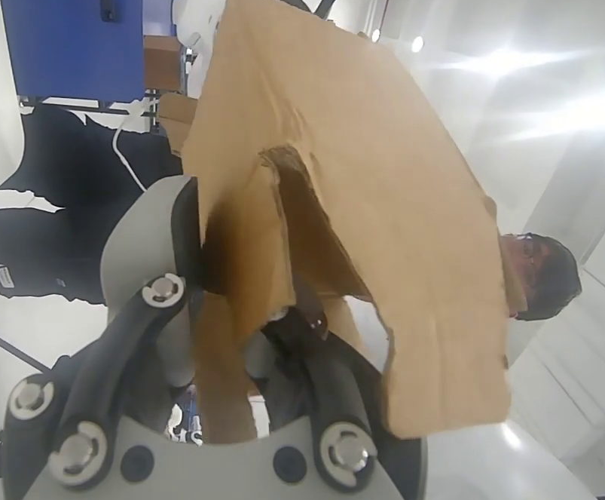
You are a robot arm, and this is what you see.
From the viewpoint of this photo, the spot at pixel (504,70) is 5.14 m away.
From the viewpoint of this photo, the spot at pixel (559,114) is 4.59 m away.
From the viewpoint of this photo, the spot at pixel (16,274) is 0.64 m away.
From the viewpoint of this photo, the spot at pixel (172,368) is 0.09 m away.
From the viewpoint of this photo, the spot at pixel (89,399) is 0.06 m away.
From the viewpoint of this photo, the spot at pixel (570,205) is 4.56 m away.
